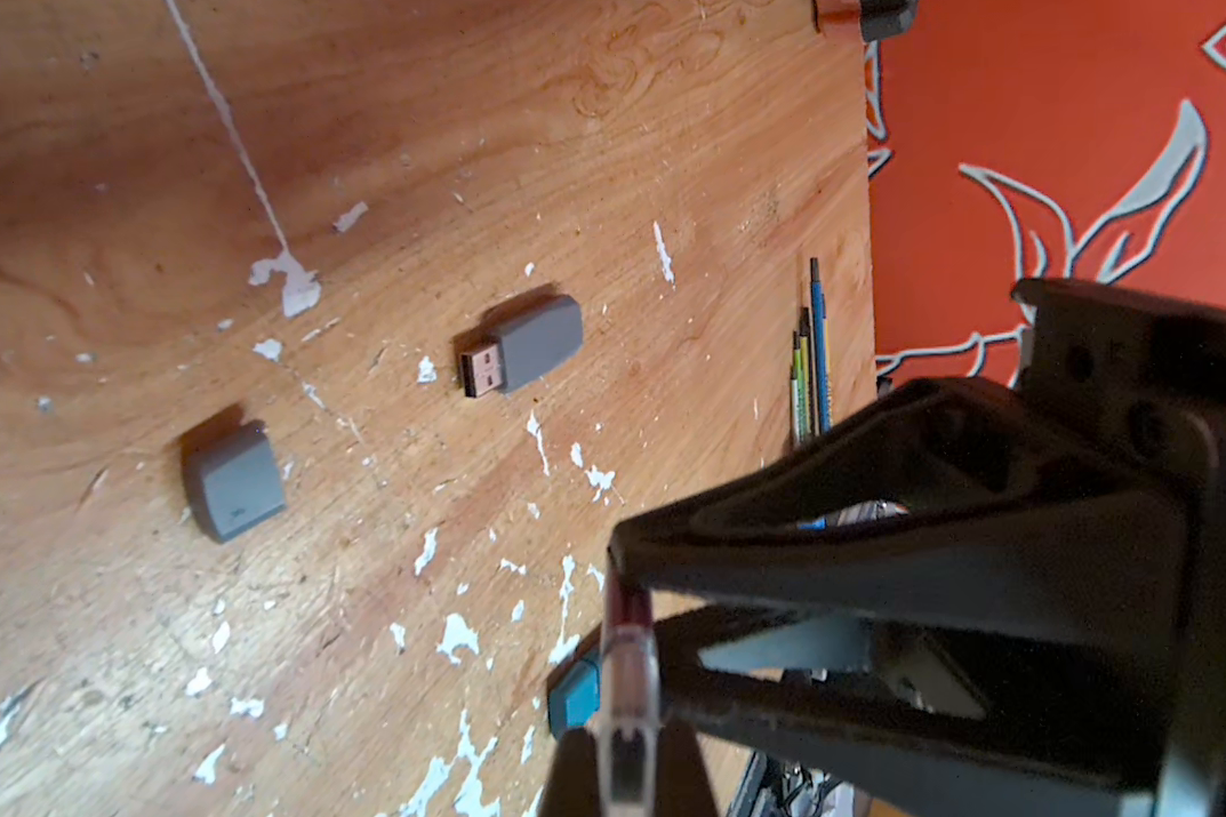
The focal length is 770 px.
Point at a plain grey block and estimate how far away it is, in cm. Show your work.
Location: (235, 490)
Edge pixels: (214, 442), (255, 524)
Span in the image = sqrt((255 - 214)^2 + (524 - 442)^2) = 92 px
Actual span: about 1.7 cm
Distance = focal length * actual span / span in the image = 770 * 1.7 / 92 = 14.2 cm
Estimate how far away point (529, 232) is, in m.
0.230
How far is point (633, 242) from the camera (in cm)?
28.7
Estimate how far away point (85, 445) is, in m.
0.127
